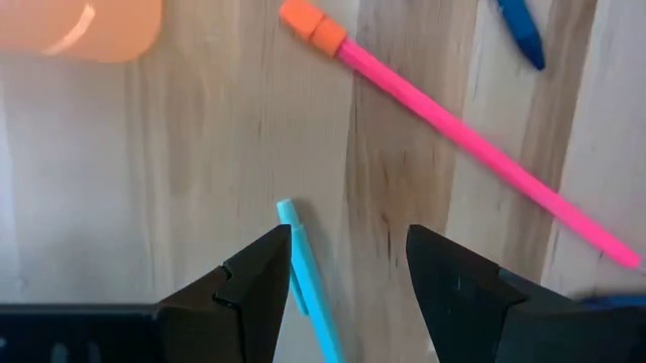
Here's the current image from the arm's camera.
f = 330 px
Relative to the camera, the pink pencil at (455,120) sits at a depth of 12.3 cm.
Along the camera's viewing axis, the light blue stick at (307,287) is 13.4 cm out.
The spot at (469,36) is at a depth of 12.1 cm.
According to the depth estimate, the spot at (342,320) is 14.0 cm from the camera.
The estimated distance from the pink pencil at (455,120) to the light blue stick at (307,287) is 8.8 cm.
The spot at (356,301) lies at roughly 13.9 cm from the camera.
